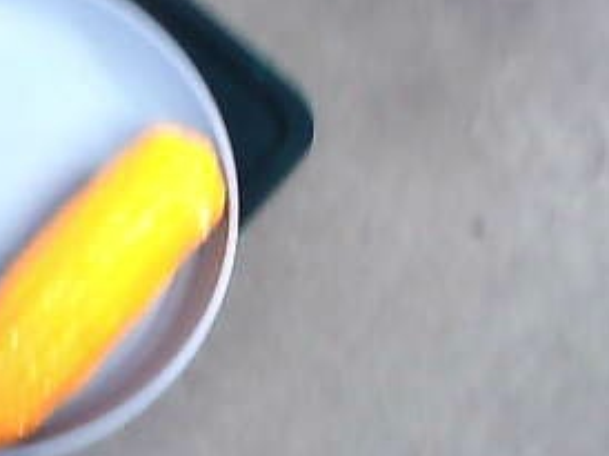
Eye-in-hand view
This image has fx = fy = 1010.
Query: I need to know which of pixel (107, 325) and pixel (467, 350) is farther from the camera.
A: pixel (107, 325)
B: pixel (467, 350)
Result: B
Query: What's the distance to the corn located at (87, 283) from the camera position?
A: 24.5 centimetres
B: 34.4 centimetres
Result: B
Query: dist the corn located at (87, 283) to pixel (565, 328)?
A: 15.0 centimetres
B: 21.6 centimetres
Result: B
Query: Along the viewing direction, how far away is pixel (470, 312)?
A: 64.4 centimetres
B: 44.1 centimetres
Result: B
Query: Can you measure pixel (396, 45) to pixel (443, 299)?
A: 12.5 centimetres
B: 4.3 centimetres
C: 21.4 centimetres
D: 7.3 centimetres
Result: A
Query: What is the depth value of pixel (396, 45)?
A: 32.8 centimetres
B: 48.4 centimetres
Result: B
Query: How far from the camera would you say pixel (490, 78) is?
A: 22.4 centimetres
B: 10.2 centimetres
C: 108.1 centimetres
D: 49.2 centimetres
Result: D
